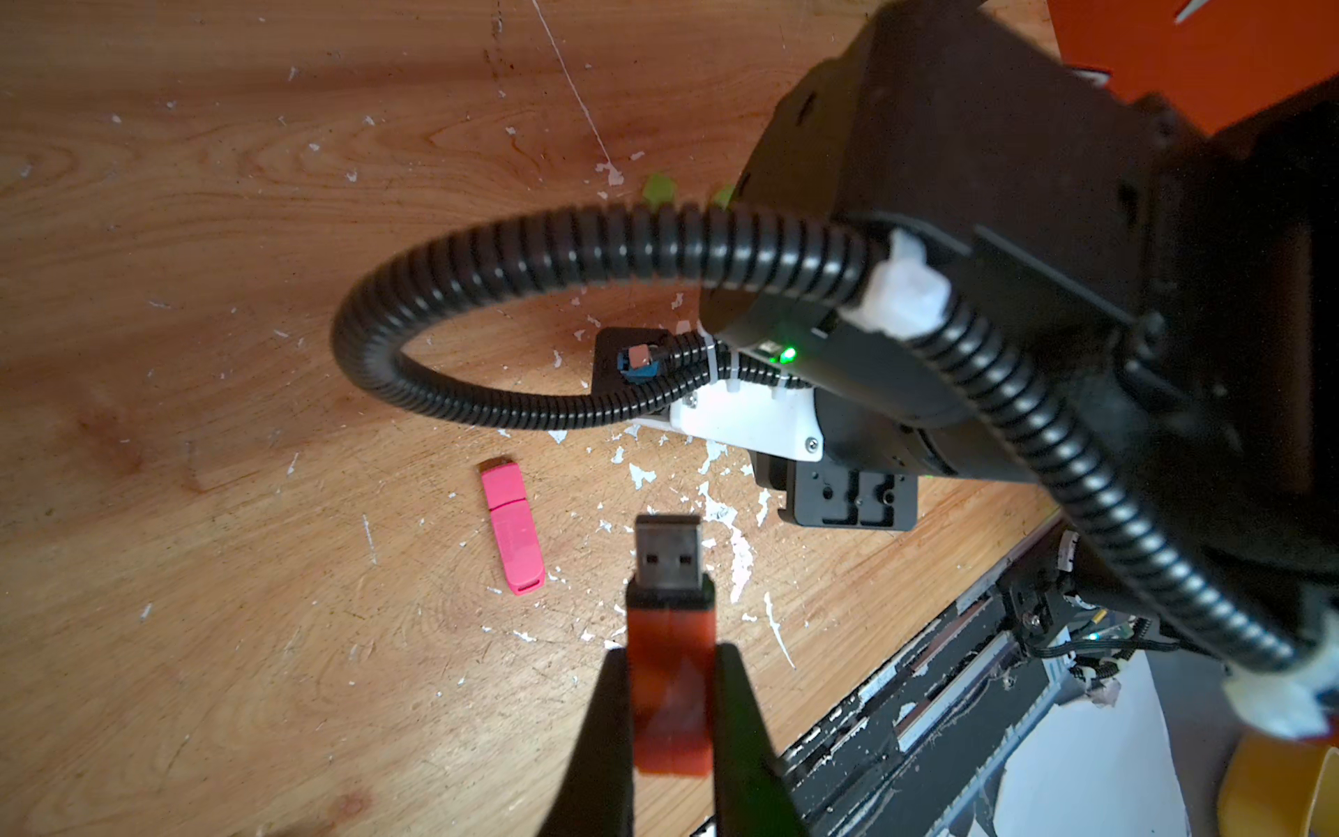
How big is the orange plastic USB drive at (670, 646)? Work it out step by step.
Physical size ≈ 4.4 cm
Opposite edges: (670, 515), (670, 775)
Apparent size = 775 − 515 = 260 px
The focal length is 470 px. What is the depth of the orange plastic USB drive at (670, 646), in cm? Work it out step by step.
Distance = focal length × physical size ÷ apparent size = 470 × 4.4 ÷ 260 = 8.0 cm
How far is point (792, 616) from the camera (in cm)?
30.2
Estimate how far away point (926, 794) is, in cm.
33.8
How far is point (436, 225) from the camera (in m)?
0.231
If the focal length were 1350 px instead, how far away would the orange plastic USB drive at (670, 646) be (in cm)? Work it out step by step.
Distance = focal length × physical size ÷ apparent size = 1350 × 4.4 ÷ 260 = 22.8 cm
